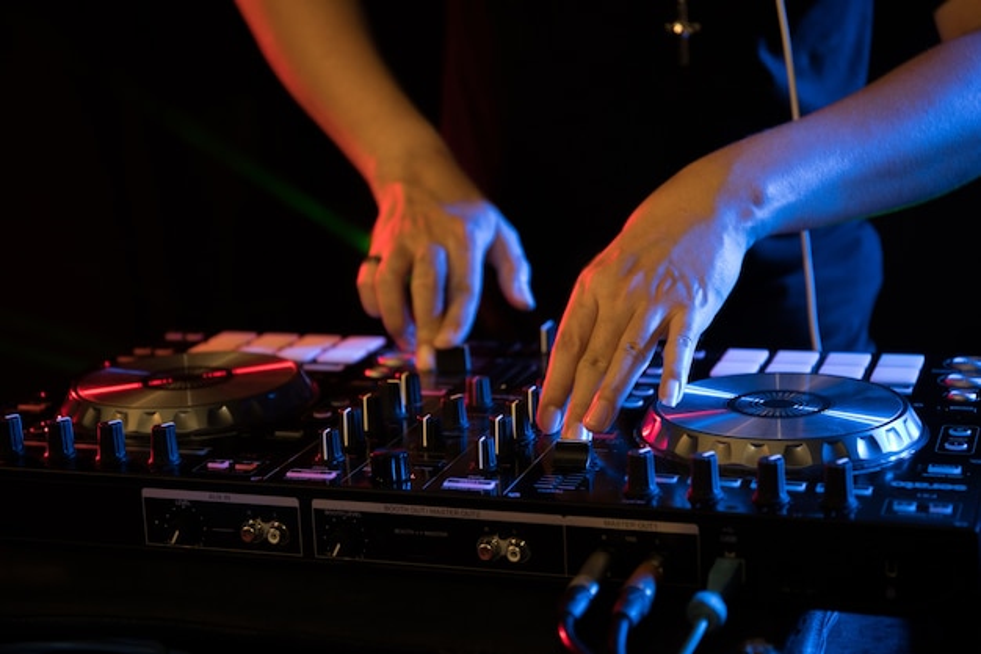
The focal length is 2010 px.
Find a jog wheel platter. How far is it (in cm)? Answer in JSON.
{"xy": [787, 421], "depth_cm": 110.6}
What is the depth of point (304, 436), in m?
1.198
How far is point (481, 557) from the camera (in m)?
1.079
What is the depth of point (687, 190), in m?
1.203
